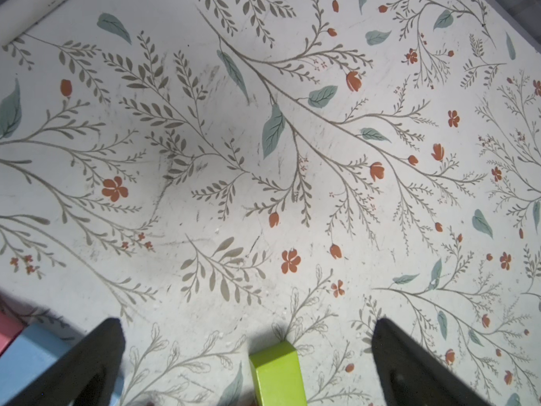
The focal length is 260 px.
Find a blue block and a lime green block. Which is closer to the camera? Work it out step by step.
Blue block: at (37, 347), depth: about 13.2 cm
Lime green block: at (276, 372), depth: about 16.7 cm
Compare the depths: 13.2 < 16.7
Answer: blue block
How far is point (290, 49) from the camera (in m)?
0.208
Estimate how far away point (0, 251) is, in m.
0.143
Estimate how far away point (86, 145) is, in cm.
16.0
